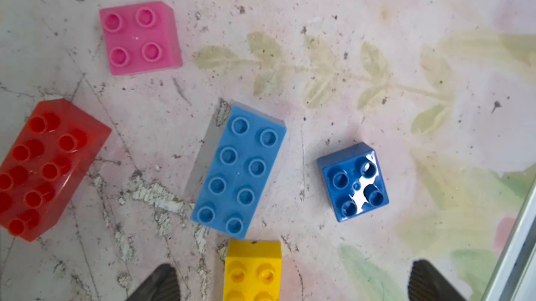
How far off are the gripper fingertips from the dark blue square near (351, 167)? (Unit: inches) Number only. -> 3.4
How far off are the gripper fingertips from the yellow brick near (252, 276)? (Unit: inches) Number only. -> 3.6
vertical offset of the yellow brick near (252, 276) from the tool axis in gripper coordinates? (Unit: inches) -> 2.8 down
